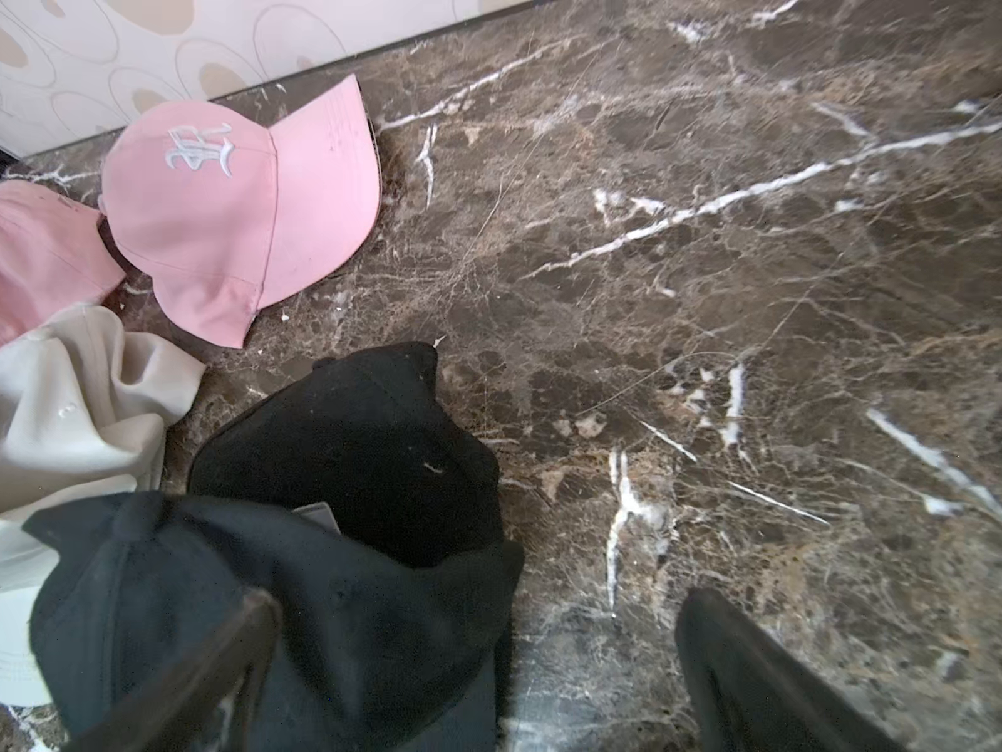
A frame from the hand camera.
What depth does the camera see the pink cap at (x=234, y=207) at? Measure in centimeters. About 29.9 cm from the camera.
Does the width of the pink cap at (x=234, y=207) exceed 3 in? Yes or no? yes
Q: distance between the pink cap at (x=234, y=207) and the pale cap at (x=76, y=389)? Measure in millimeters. 149 mm or so.
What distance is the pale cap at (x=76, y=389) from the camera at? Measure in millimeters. Somewhere near 269 mm.
